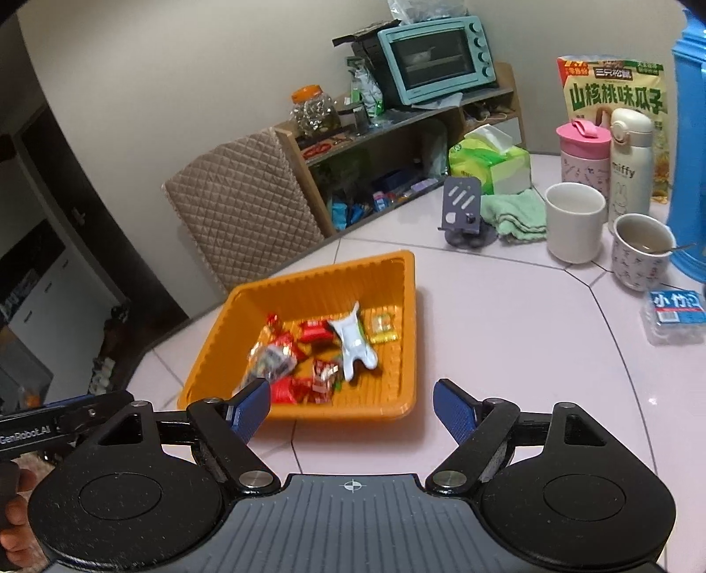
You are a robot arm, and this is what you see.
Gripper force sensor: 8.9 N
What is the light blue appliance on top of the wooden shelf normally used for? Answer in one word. Cooking
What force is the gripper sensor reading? 8.9 N
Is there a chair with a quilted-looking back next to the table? Yes, a chair with a quilted brown back is beside the table.
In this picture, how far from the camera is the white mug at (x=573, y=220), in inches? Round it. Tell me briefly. Around 13 in.
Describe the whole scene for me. A robot gripper with two dark jaws is in front of a pale table in a home. An orange tray holding small wrapped items sits on the table, with cups, bottles and a folded cloth off to the right. Behind it are a chair, a low wooden shelf with a small oven on top, and a doorway to the left.
